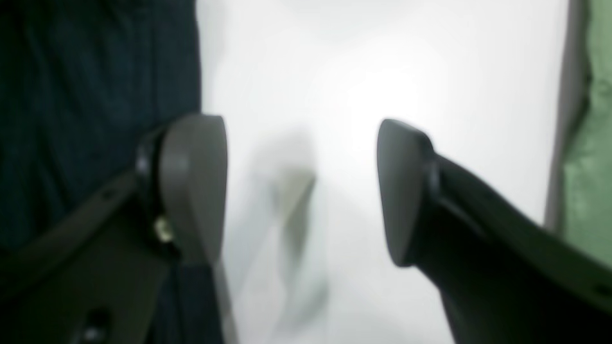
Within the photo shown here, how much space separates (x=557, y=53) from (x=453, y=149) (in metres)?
0.068

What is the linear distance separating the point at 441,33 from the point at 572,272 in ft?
0.399

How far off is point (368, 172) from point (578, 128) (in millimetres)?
107

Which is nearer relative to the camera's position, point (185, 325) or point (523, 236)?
point (523, 236)

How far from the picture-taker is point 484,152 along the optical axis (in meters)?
0.159

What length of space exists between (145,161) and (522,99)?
0.162 m

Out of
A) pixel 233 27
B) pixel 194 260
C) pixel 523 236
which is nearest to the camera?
pixel 523 236

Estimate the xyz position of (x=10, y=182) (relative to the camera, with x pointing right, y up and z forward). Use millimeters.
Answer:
(-102, -4, 119)

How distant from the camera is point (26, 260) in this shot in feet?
0.192

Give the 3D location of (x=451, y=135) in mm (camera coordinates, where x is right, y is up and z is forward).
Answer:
(64, 16, 155)

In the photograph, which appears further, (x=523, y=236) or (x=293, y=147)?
(x=293, y=147)

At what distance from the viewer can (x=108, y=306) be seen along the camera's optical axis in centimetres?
7.0

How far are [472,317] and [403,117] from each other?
3.67 inches

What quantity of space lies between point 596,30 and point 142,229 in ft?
0.675

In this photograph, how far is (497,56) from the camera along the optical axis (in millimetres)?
157

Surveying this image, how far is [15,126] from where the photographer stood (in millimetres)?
117

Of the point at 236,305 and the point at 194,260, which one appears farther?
the point at 236,305

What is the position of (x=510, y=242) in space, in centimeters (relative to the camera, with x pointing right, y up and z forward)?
(3.5, -1.2, 6.1)

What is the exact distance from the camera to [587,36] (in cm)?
16.4

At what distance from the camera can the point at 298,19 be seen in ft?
0.448

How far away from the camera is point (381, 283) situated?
0.505 ft

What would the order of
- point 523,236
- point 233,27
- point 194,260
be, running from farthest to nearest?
point 233,27
point 194,260
point 523,236

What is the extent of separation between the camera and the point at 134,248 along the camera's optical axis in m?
0.078
